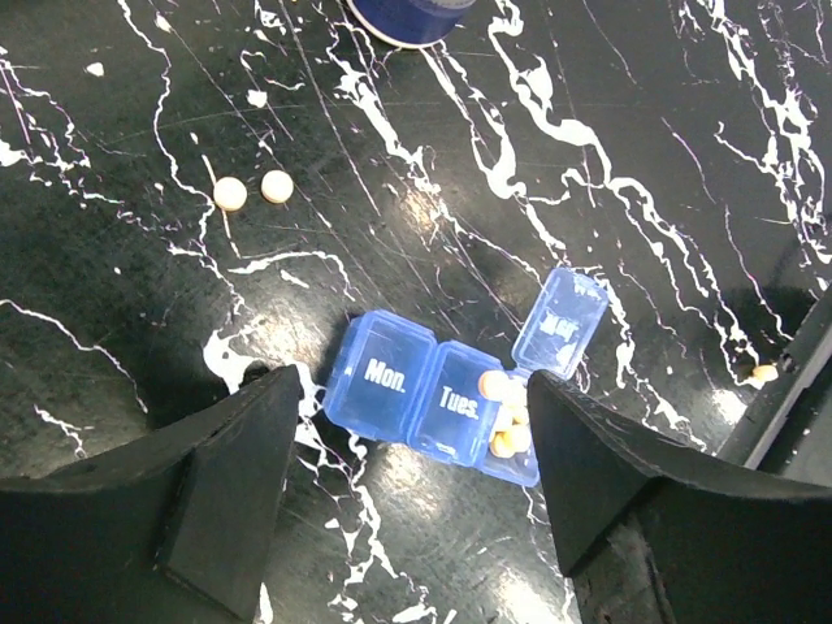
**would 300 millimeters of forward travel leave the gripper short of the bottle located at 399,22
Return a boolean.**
False

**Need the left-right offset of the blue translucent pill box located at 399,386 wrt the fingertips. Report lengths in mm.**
4 millimeters left.

